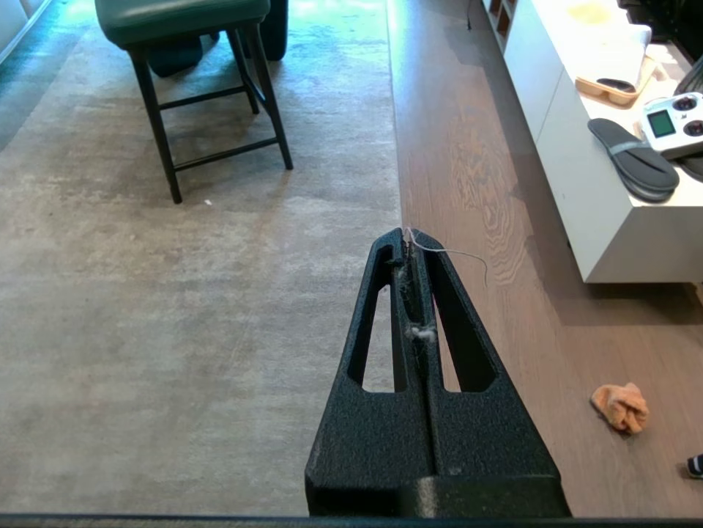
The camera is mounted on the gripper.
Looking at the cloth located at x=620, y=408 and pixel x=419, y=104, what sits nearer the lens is the cloth located at x=620, y=408.
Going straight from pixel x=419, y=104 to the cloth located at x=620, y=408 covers 1.38 meters.
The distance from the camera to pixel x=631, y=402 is 1.09 meters.
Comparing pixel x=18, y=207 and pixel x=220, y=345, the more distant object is pixel x=18, y=207.
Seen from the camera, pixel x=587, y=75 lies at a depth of 1.27 meters.
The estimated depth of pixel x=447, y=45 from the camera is 2.26 meters.
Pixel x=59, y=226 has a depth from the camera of 1.56 meters.
